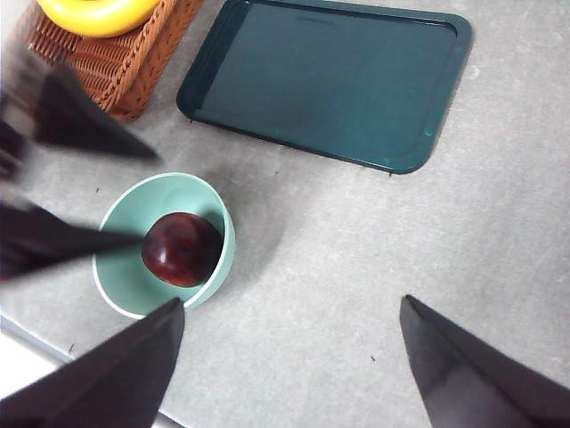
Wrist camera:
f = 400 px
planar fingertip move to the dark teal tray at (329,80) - right by 37 millimetres and up by 50 millimetres
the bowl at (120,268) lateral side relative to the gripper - left
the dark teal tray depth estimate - 390 millimetres
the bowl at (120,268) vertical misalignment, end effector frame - down by 87 millimetres
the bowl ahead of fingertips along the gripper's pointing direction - 182 millimetres
